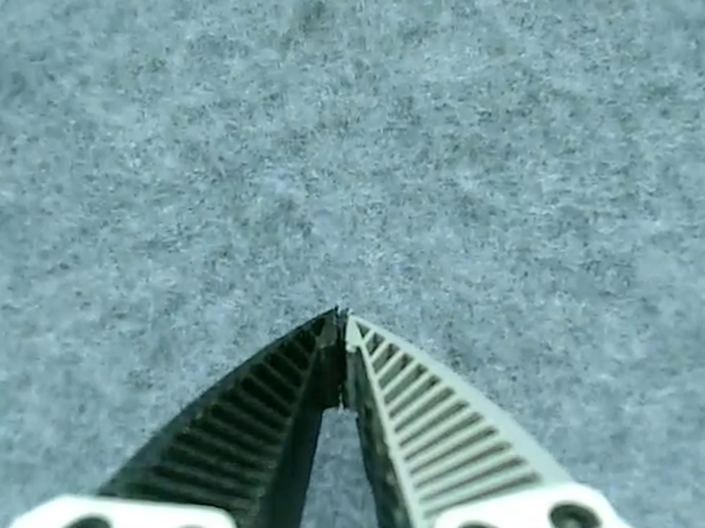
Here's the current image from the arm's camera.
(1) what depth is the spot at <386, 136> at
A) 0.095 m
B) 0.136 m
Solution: B
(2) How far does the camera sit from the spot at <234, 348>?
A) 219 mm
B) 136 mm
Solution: B
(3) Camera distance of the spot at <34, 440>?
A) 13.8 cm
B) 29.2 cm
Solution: A
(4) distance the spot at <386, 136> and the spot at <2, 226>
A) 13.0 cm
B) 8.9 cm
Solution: B
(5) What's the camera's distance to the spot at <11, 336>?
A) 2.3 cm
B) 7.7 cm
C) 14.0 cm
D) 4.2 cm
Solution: C
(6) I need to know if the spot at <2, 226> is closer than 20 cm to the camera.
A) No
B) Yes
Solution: B
